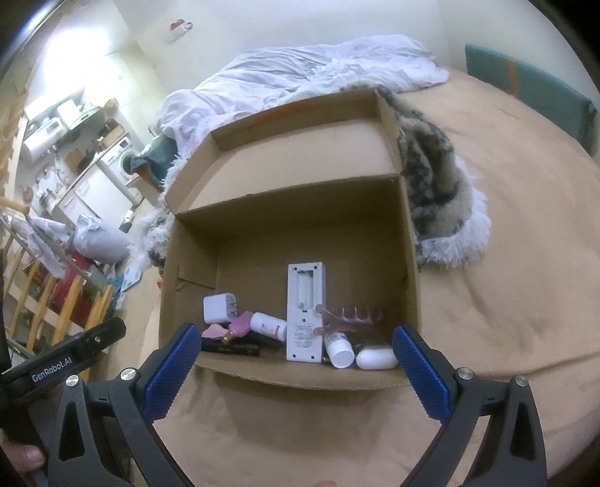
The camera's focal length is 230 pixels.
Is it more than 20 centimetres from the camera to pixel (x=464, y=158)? Yes
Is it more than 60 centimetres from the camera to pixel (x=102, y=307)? Yes
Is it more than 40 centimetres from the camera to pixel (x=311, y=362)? No
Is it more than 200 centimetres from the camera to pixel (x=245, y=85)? No
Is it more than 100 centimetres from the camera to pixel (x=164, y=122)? No
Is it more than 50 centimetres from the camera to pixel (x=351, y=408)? No
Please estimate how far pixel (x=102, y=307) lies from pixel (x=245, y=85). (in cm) 156.9 centimetres
